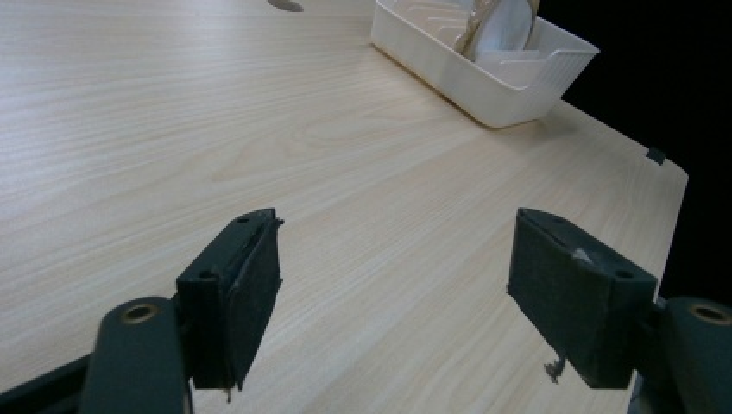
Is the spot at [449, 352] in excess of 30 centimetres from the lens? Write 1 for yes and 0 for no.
0

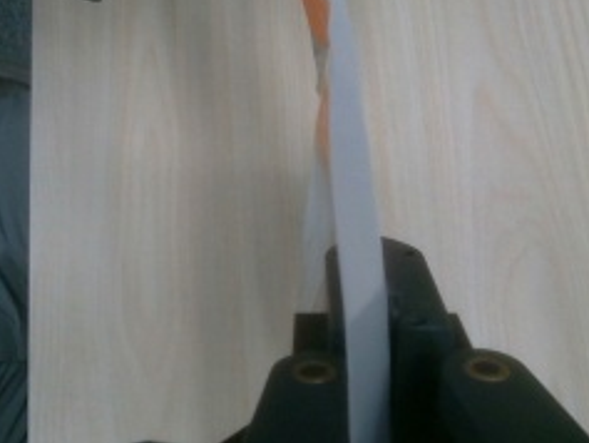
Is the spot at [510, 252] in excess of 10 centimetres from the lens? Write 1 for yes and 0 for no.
1

